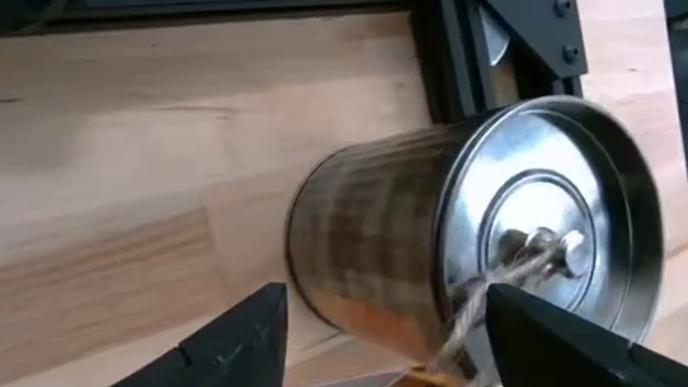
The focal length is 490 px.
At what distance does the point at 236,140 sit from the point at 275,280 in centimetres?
5.1

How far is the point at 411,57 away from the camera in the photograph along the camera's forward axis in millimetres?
208

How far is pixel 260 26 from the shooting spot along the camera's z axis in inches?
6.98

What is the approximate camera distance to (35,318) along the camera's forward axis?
0.140 metres

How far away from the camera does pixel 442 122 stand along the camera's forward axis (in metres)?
0.208

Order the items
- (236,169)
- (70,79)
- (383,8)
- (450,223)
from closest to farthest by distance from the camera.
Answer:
(450,223)
(70,79)
(236,169)
(383,8)

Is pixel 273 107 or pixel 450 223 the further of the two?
pixel 273 107

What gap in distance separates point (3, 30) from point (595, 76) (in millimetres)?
262

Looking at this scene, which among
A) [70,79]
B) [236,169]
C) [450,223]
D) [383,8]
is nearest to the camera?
[450,223]

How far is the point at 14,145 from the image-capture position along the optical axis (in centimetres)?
14.0

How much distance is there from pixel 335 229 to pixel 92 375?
86 millimetres

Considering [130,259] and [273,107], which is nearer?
[130,259]

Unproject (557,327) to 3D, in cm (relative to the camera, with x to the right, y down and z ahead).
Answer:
(3.5, 2.2, 7.9)

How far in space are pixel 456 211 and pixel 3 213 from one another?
12.5 centimetres

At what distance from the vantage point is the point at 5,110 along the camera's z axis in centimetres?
13.9

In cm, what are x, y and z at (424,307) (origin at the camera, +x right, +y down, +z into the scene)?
(1.9, 2.7, 11.5)

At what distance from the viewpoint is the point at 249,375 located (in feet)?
0.244

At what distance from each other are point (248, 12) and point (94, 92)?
0.193ft

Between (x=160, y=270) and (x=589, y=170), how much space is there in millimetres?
136

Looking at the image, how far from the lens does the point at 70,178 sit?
146 millimetres

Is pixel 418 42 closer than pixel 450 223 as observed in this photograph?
No

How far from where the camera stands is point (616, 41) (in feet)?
0.902

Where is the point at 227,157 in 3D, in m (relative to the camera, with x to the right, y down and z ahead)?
(-0.040, -0.012, 0.169)
